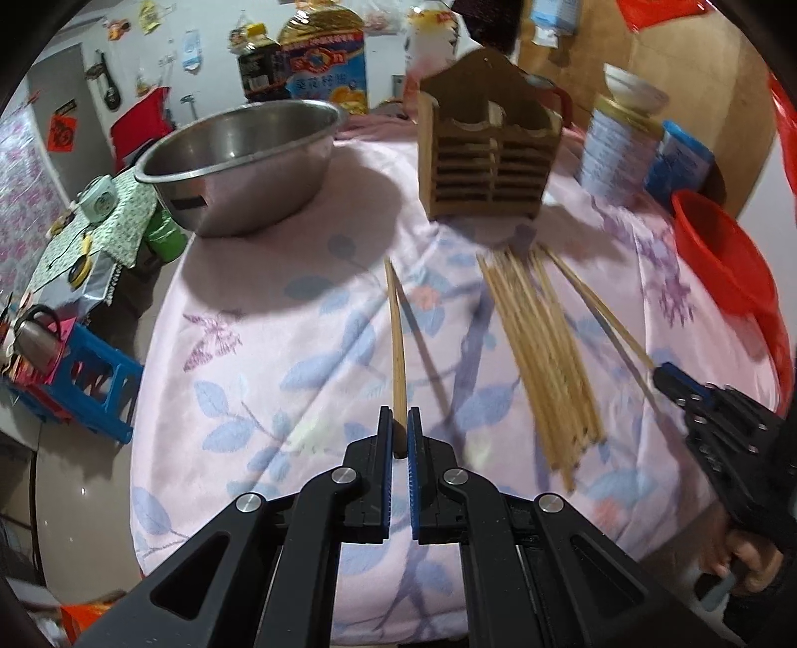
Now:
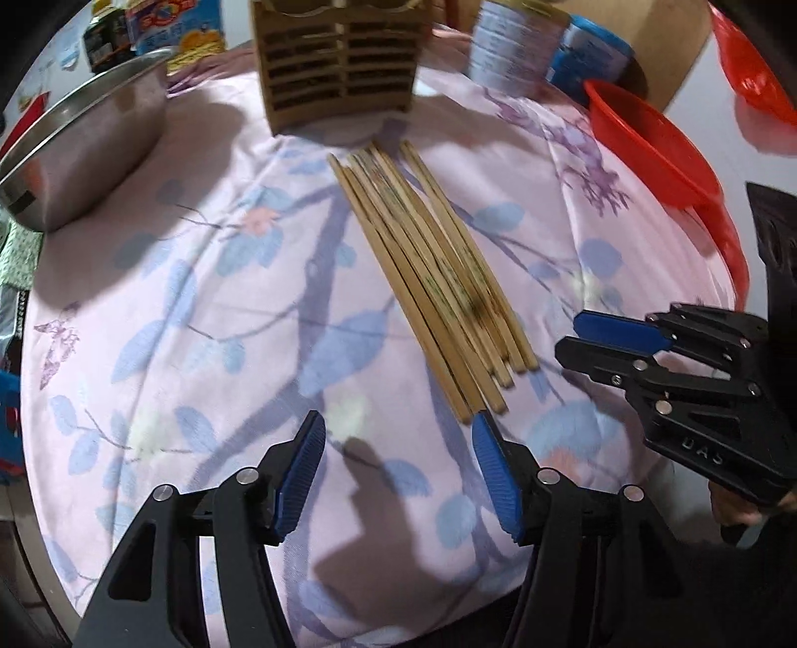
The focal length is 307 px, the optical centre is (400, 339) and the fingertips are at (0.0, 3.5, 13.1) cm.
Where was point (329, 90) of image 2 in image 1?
[479, 194]
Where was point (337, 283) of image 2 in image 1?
[482, 359]
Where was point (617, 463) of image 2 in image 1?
[647, 516]
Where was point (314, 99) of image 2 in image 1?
[467, 198]
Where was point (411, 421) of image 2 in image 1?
[518, 462]
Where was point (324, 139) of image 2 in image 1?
[473, 236]
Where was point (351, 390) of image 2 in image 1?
[484, 435]
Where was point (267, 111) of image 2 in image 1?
[425, 197]
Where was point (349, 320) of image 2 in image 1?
[490, 389]
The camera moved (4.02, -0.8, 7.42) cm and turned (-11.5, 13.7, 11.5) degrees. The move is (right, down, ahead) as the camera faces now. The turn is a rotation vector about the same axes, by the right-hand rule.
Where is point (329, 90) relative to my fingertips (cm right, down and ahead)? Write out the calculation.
In image 1: (479, 194)
Lens distortion: too large to triangulate
Estimated depth ≈ 19.5 cm
Right of the camera ≈ -6.1 cm
Down from the camera ≈ -21.4 cm
From the fingertips = (right, down, depth) - fingertips = (-6.1, -21.4, 19.5) - (0.0, 3.5, 13.1) = (-6.1, -24.9, 6.4) cm
Between the fingers? no
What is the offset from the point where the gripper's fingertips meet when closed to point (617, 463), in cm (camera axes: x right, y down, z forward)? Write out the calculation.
In image 1: (647, 516)
Lens distortion: too large to triangulate
Estimated depth ≈ 13.8 cm
Right of the camera ≈ 12.9 cm
Down from the camera ≈ 7.4 cm
From the fingertips = (right, down, depth) - fingertips = (12.9, 7.4, 13.8) - (0.0, 3.5, 13.1) = (12.9, 3.9, 0.7) cm
Between the fingers? no
